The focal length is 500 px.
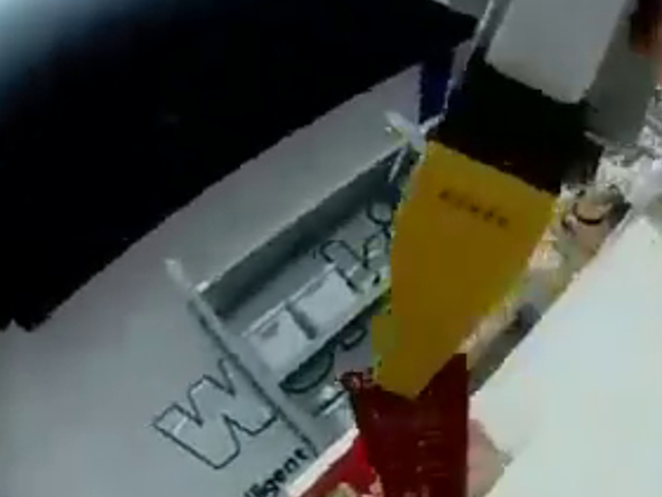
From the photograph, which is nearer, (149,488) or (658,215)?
(658,215)

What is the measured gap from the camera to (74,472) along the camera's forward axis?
2.194 meters

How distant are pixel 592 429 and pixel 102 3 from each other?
7.198ft

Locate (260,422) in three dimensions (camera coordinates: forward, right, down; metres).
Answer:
(2.615, -0.420, 0.939)

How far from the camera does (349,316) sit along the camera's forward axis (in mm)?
2353

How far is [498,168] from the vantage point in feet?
0.259

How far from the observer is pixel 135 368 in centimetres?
263.4

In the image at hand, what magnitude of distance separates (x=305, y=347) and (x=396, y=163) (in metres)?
1.332

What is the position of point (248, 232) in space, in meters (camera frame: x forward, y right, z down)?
(3.095, -0.521, -0.105)

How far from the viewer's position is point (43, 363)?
2.471 meters

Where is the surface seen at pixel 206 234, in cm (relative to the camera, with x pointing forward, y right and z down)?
(304.6, -78.6, -9.4)

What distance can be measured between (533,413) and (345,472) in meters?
0.308

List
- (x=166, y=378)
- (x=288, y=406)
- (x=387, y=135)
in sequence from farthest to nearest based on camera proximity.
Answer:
(x=387, y=135) → (x=166, y=378) → (x=288, y=406)

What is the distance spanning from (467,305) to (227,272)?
2.326 m

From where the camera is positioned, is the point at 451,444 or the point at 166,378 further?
the point at 166,378

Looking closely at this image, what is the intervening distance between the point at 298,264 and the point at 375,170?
723mm

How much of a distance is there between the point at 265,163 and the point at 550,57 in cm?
332.0

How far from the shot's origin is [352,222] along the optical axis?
3.174m

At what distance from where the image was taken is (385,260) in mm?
3096

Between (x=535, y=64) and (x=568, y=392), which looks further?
(x=568, y=392)

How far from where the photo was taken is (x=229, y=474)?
8.095 ft

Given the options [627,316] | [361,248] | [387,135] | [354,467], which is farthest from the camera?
[387,135]

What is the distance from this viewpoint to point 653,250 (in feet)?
2.656
